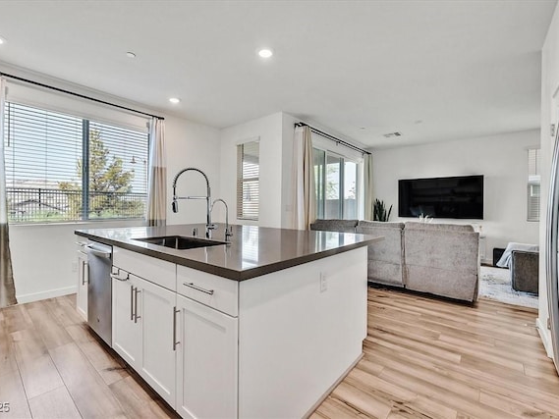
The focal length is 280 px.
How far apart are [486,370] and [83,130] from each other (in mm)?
4674

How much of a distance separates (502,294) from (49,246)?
18.2 ft

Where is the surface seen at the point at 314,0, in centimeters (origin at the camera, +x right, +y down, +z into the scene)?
(25, -149, 202)

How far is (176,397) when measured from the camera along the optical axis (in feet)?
4.59

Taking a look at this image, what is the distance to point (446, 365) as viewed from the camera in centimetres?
204

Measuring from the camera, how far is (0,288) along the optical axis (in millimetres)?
2785

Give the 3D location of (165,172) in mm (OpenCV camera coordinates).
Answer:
(-1726, -564, 4206)

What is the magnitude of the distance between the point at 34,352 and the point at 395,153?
7261 millimetres

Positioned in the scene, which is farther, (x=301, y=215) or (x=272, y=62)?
(x=301, y=215)

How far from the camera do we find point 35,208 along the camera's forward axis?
3122 mm

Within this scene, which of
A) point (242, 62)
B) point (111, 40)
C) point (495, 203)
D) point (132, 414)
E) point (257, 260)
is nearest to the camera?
point (257, 260)

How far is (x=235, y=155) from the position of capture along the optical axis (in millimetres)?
5107

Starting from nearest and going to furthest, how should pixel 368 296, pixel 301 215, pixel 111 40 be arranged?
pixel 111 40
pixel 368 296
pixel 301 215

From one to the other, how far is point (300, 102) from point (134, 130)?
2.41 metres

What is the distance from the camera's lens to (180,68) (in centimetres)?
297

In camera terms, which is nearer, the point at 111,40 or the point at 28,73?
the point at 111,40

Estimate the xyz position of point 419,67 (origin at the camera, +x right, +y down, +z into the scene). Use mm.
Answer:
(1457, -1484, 3010)

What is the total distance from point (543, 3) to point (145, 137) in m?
4.40

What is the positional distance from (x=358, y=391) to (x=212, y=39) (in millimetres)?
2900

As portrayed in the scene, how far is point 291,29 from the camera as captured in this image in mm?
2351

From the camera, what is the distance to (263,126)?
4657 mm

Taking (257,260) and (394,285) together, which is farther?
(394,285)

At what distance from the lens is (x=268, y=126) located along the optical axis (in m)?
4.58
